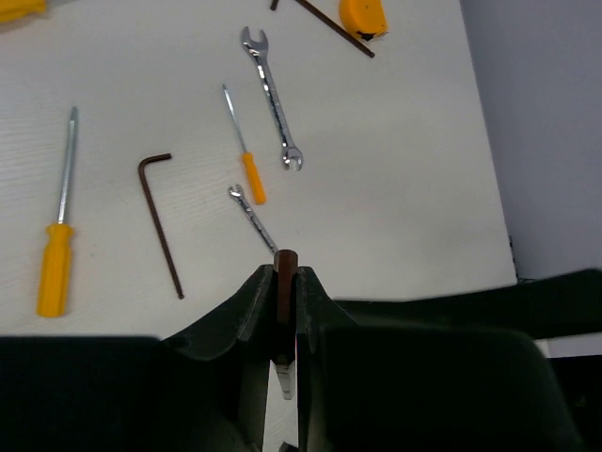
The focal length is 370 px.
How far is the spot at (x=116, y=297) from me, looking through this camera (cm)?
29.6 centimetres.

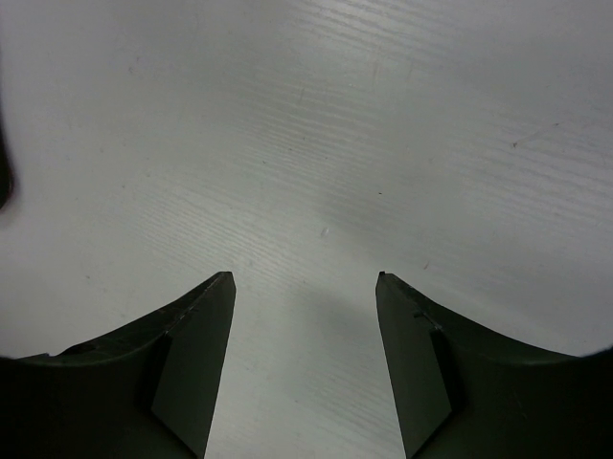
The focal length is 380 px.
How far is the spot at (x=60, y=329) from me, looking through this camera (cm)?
27.2 centimetres.

